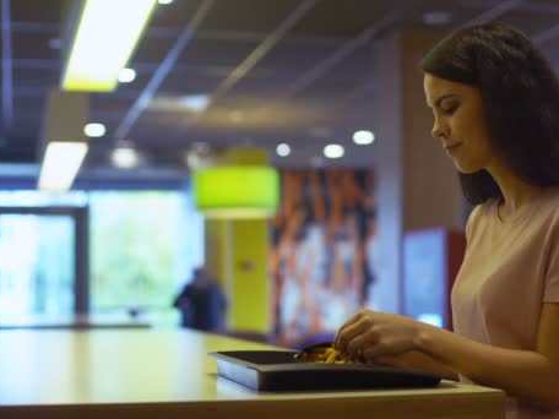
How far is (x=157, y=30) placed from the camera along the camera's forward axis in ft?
22.8

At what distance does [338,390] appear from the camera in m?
1.12

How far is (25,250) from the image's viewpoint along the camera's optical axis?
1178cm

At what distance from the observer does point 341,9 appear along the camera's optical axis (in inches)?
252

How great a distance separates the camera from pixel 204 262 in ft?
44.5

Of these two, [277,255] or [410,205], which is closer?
[410,205]

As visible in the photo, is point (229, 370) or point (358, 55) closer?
point (229, 370)

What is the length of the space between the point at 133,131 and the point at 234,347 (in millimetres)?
9534

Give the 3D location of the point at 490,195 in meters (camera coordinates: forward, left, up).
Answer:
(1.57, -0.33, 0.02)

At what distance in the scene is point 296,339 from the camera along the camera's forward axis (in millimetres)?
14219

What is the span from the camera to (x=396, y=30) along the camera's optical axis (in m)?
6.91

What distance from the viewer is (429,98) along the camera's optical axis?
1.43 meters

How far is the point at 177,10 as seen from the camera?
6.46 metres

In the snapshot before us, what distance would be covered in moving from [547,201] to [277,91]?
7.99m

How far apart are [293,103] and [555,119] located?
8.54 m

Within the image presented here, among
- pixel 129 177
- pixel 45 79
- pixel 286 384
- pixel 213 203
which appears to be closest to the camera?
pixel 286 384

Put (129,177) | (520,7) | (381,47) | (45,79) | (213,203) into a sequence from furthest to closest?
(129,177), (213,203), (45,79), (381,47), (520,7)

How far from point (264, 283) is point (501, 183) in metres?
12.2

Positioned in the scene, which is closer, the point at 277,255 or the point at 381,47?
the point at 381,47

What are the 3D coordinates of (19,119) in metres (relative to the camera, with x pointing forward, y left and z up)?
(10.79, 2.74, 0.95)

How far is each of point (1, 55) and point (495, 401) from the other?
23.4 feet

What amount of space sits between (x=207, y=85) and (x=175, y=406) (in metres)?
8.07

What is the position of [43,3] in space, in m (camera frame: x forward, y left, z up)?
(6.26, 1.44, 1.26)
